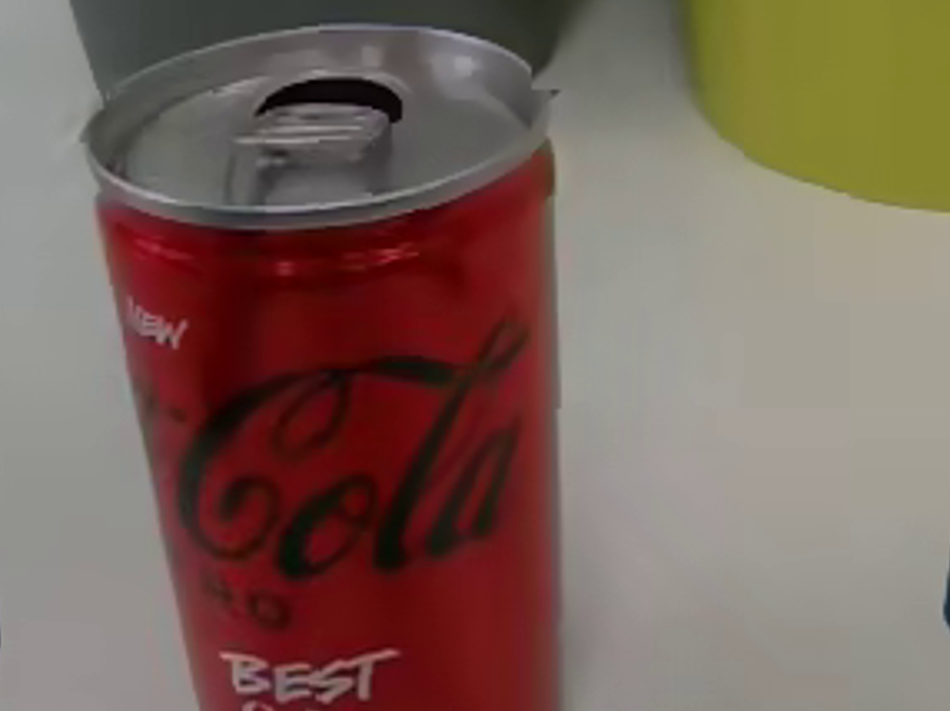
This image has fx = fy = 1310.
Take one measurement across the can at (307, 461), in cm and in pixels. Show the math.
True size ≈ 4.6 cm
Edge pixels: (154, 487), (553, 421)
Size in the image = √((553 − 154)² + (487 − 421)²) = 404 px
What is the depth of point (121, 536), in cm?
23.6
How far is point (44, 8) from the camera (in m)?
0.52
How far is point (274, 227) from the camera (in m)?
0.12
